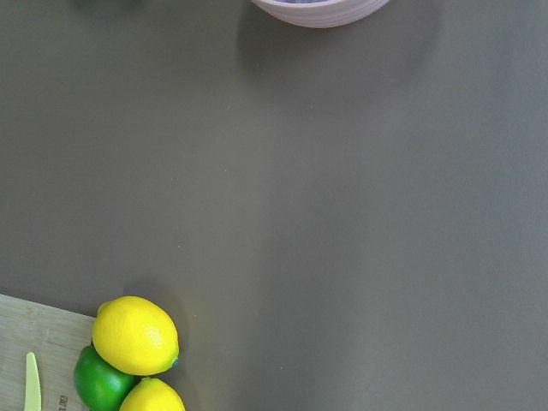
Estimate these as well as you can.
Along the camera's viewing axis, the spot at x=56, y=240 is 46.7 centimeters out.
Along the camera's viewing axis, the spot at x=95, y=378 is 37.9 centimeters out.
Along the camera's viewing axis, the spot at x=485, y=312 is 32.8 centimeters out.
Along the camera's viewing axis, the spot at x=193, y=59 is 44.1 centimeters out.
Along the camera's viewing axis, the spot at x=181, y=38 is 44.9 centimeters out.
